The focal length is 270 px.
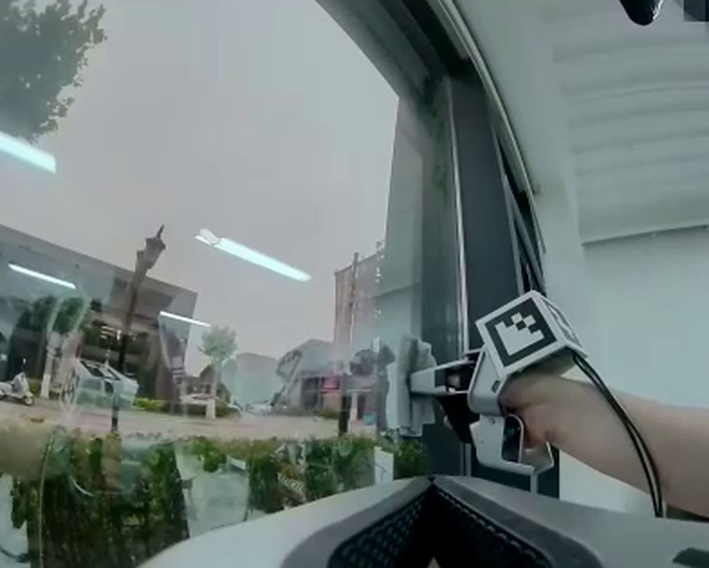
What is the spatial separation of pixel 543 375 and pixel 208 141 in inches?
24.02

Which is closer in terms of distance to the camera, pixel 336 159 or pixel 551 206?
pixel 336 159

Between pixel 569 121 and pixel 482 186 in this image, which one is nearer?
pixel 482 186

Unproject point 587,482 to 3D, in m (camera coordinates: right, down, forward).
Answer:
(1.270, 1.075, 0.890)

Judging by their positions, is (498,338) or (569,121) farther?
(569,121)

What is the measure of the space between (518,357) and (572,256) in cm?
150.5

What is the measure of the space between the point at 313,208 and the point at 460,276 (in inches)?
13.79

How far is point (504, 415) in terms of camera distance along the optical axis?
7.76 inches

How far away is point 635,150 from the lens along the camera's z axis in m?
1.202

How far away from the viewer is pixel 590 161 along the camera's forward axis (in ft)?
4.664

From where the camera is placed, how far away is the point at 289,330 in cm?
47.6

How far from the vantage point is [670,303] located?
1.343 m

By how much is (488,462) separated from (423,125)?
3.507 feet

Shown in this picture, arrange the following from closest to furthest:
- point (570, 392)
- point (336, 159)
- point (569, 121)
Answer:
point (570, 392)
point (336, 159)
point (569, 121)

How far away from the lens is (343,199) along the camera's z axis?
25.32 inches

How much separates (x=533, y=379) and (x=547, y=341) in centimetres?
3.9

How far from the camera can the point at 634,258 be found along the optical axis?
5.443 feet

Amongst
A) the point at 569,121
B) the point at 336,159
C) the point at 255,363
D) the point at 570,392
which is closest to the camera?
the point at 570,392

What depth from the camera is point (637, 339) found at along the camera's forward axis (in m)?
1.445

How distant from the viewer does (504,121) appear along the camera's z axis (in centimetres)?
77.3

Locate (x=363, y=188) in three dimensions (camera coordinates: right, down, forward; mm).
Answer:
(17, -237, 690)

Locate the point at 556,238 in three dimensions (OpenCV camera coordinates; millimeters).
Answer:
(1133, -319, 1325)

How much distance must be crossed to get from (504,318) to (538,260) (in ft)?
4.624
